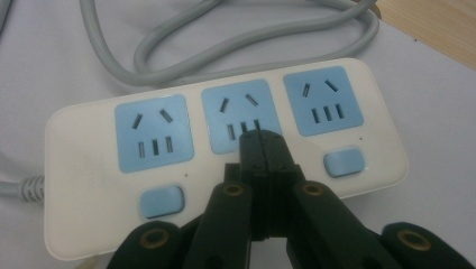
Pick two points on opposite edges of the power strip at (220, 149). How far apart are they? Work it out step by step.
Actual size ≈ 16.3 cm
Edge pixels: (46, 188), (387, 113)
Size in pixels = √((387 − 46)² + (188 − 113)²) = 349 px
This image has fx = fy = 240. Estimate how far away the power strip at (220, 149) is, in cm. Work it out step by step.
Depth = focal length × actual size / size in pixels = 240 × 16.3 / 349 = 11.2 cm
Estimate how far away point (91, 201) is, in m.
0.10
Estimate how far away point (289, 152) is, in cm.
8.4
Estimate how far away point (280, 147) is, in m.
0.09
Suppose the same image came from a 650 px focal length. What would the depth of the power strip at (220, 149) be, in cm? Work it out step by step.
Depth = focal length × actual size / size in pixels = 650 × 16.3 / 349 = 30.4 cm
